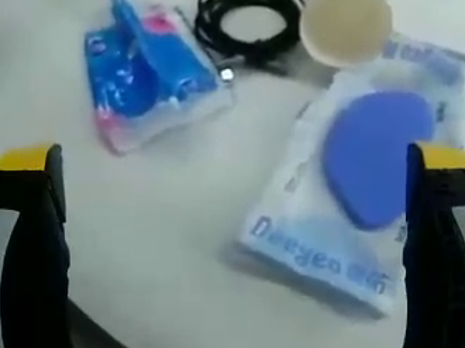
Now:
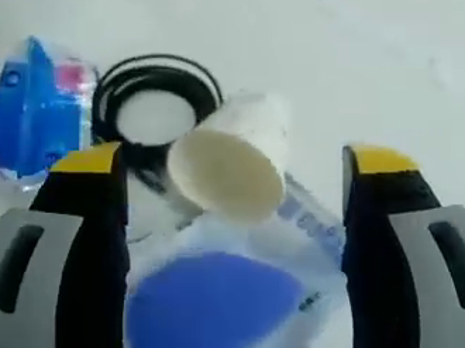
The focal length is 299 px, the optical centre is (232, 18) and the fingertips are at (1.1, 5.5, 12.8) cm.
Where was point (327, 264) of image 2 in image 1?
[437, 78]
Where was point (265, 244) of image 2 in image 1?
[389, 79]
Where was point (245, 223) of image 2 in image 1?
[368, 69]
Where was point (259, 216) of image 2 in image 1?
[374, 61]
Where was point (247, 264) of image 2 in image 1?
[386, 97]
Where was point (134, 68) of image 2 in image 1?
out of view
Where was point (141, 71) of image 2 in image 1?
out of view
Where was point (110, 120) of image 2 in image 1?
[220, 35]
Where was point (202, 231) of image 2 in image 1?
[344, 85]
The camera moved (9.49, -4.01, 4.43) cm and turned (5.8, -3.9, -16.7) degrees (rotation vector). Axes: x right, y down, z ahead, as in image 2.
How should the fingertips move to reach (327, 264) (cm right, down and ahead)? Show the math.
In image 1: (437, 78)
Lens distortion: too large to triangulate
Depth ≈ 13.5 cm
Right of the camera ≈ 6.1 cm
Down from the camera ≈ 15.7 cm
From the fingertips = (right, down, depth) - fingertips = (6.1, 15.7, 13.5) - (1.1, 5.5, 12.8) = (5.0, 10.2, 0.7) cm
Between the fingers? no
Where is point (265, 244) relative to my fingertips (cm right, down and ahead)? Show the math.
In image 1: (389, 79)
Lens distortion: too large to triangulate
Depth ≈ 15.1 cm
Right of the camera ≈ 2.1 cm
Down from the camera ≈ 14.6 cm
From the fingertips = (right, down, depth) - fingertips = (2.1, 14.6, 15.1) - (1.1, 5.5, 12.8) = (1.0, 9.1, 2.3) cm
Between the fingers? no
